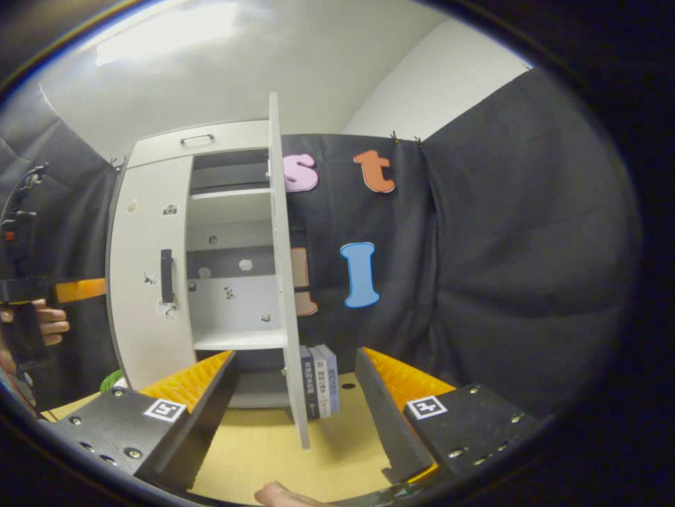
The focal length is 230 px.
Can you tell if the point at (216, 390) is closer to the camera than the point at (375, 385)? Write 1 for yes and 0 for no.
1
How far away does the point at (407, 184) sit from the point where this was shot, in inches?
42.3 inches
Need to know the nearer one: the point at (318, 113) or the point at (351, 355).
The point at (351, 355)
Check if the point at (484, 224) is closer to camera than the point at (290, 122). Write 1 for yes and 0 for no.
1
